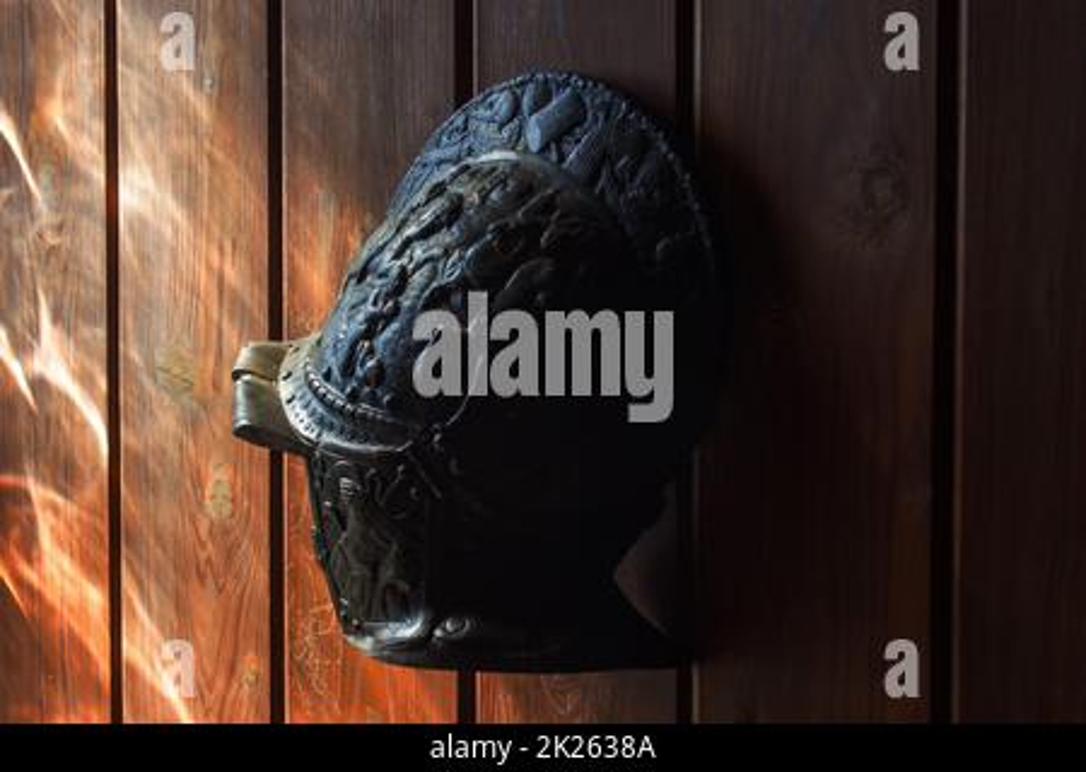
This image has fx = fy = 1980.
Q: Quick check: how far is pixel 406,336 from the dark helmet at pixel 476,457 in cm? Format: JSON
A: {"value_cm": 7.7}
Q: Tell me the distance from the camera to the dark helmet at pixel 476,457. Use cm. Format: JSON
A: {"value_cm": 108.4}
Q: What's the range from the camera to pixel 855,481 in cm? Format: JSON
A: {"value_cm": 118.7}
